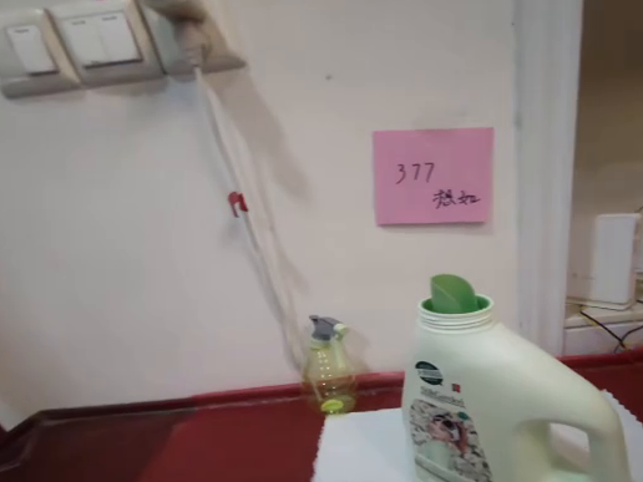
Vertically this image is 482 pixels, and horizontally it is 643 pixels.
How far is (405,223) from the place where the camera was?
0.494 metres

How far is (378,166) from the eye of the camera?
48.3 cm

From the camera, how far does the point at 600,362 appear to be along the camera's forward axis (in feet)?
1.611

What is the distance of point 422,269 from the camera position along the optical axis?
0.507 meters

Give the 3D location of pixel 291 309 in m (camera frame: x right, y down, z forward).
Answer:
(-0.042, 0.124, 0.535)

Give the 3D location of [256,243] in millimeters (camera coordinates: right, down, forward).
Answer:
(-80, 8, 510)

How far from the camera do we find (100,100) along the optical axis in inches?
19.08

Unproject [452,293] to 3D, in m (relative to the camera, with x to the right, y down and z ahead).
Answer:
(0.097, 0.051, 0.279)

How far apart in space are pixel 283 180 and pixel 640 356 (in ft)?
1.917

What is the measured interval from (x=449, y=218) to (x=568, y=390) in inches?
12.16

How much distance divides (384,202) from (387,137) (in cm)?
9.3

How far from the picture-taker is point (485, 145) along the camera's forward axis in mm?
464

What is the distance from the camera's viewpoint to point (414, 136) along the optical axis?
1.545 feet

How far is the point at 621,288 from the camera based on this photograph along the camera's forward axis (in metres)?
0.515

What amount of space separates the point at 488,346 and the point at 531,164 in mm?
324

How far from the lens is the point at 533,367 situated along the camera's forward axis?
23.5 cm
